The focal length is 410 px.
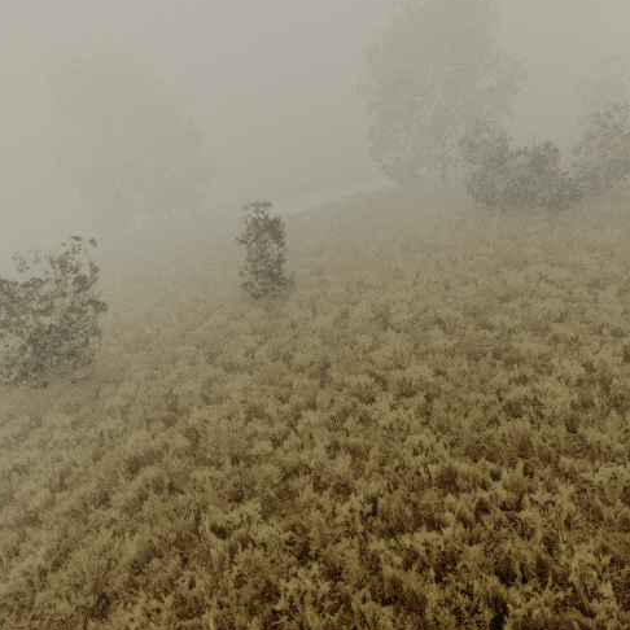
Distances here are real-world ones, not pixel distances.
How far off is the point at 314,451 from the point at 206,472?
5.67 ft

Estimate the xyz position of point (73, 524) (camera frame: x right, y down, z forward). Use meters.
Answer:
(-3.69, 3.16, 6.67)

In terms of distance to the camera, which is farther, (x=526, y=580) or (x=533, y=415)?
(x=533, y=415)

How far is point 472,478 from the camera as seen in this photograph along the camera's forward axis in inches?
233

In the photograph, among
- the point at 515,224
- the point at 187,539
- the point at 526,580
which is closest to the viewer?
the point at 526,580

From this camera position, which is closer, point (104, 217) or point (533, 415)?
point (533, 415)

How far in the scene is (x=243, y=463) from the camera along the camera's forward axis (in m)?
6.85

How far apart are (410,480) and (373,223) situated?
1958cm

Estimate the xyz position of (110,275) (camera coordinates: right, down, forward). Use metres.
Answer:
(-12.00, -2.42, 24.43)

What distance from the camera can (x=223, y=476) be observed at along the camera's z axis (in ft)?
22.4

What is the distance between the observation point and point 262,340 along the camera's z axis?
11625 mm

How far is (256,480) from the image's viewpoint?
6.41m

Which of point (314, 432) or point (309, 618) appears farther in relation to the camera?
point (314, 432)

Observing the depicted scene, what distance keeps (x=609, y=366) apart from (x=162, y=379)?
9.28 metres

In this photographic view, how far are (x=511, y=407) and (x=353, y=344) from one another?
13.8ft

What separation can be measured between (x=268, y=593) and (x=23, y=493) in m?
4.83

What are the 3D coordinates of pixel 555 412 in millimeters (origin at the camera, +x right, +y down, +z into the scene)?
(3669, 1464, 6425)

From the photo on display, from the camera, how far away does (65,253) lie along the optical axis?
1048 centimetres

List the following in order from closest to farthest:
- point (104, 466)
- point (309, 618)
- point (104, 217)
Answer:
1. point (309, 618)
2. point (104, 466)
3. point (104, 217)

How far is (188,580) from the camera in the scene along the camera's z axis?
5.39 meters

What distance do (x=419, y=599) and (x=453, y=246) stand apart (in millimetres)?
13635

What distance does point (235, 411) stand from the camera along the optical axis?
8597 millimetres
